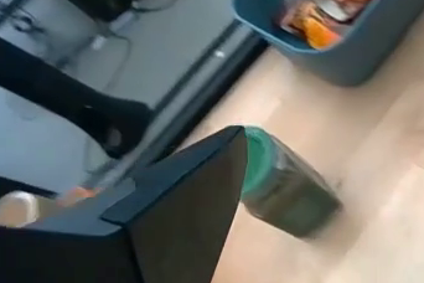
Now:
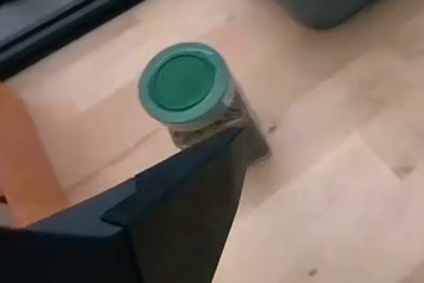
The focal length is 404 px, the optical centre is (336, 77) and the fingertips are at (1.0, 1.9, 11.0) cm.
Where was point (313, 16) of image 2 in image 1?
[344, 76]
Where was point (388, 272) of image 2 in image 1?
out of view
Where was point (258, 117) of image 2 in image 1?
[323, 178]
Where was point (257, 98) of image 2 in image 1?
[318, 162]
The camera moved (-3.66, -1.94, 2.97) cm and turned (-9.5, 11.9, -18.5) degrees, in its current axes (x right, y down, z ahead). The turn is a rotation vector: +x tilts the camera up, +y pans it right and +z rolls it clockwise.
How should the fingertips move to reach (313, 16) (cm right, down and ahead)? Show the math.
In image 1: (344, 76)
Lens distortion: small
Without the rotation = (344, 76) rotated by (9.5, -11.9, 18.5) degrees = (271, -2)
Parallax in x = 271 − 313 = -42 px
Pixels from centre = 271 − 336 = -65 px
Depth = (focal length × move right − pixels from centre × move ahead) ÷ parallax = (404 × (-3.66) − (-65) × 2.97) ÷ (-42) = (-1478.64 − (-193.05)) ÷ (-42) = -1285.59 ÷ (-42) = 30.6 cm
Right of the camera = (x − centre x) × depth ÷ focal length = (313 − 336) × 30.6 ÷ 404 = -1.7 cm
Down from the camera = (y − centre y) × depth ÷ focal length = (16 − 77) × 30.6 ÷ 404 = -4.6 cm
From the fingertips = (right, down, depth) − fingertips = (-1.7, -4.6, 30.6) − (1.0, 1.9, 11.0) = (-2.7, -6.5, 19.6) cm
Between the fingers? no
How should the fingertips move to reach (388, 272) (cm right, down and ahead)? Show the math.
In image 1: out of view, so can't triangulate
Estimated depth ≈ 25.6 cm
Right of the camera = (x − centre x) × depth ÷ focal length = (388 − 336) × 25.6 ÷ 404 = 3.3 cm
Down from the camera = (y − centre y) × depth ÷ focal length = (272 − 77) × 25.6 ÷ 404 = 12.4 cm
From the fingertips = (right, down, depth) − fingertips = (3.3, 12.4, 25.6) − (1.0, 1.9, 11.0) = (2.3, 10.5, 14.6) cm
Between the fingers? no
